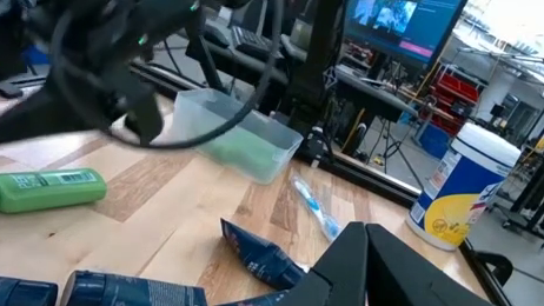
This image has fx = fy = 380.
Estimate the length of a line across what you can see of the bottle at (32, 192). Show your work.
Actual size ≈ 3.2 cm
Endpoints: (31, 172), (34, 209)
Size in pixels = √((34 - 31)² + (209 - 172)²) = 37 px
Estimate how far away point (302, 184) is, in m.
0.62
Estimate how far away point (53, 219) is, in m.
0.32
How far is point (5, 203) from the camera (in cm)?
29.5
